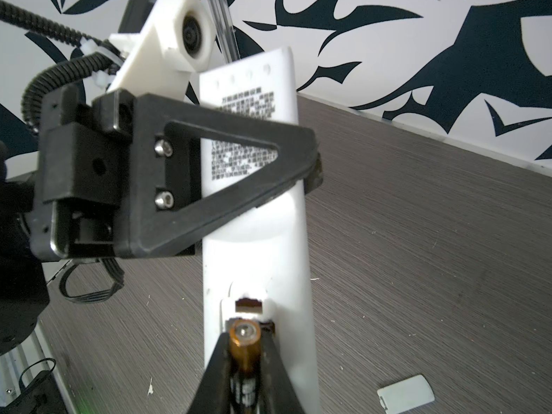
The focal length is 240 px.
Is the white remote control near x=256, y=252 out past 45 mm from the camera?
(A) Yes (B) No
(A)
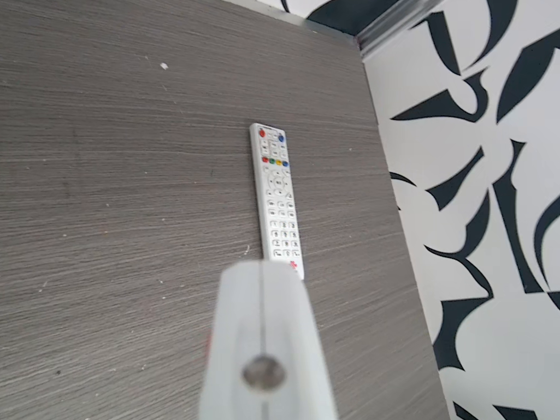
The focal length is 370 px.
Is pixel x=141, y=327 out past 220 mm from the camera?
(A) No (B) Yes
(B)
